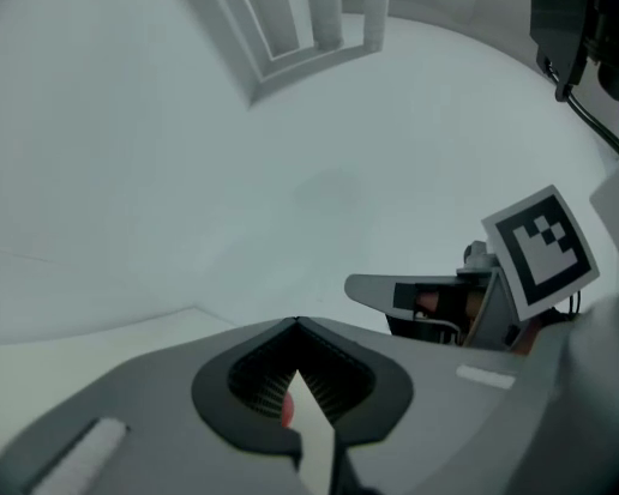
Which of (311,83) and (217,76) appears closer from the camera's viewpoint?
(217,76)

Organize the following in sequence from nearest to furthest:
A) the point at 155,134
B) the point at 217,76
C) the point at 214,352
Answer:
the point at 214,352 < the point at 155,134 < the point at 217,76

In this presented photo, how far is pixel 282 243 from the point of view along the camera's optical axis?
542mm

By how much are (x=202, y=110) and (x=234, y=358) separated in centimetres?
63.4

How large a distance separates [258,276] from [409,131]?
70.0cm

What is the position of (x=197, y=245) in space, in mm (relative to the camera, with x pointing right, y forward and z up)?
(-377, 548, 4)

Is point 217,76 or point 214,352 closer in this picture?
point 214,352

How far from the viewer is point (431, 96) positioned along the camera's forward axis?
49.8cm

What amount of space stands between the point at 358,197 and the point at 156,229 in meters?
0.569

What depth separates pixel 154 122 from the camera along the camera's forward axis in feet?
0.920

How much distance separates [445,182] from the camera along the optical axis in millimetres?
480

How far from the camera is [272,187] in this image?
0.559m

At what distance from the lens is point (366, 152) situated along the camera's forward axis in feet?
1.722

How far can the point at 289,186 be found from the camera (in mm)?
552

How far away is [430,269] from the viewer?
47.5cm

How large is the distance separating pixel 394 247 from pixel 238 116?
72.4cm

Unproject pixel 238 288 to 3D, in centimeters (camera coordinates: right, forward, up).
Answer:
(-22.8, 55.4, -13.4)
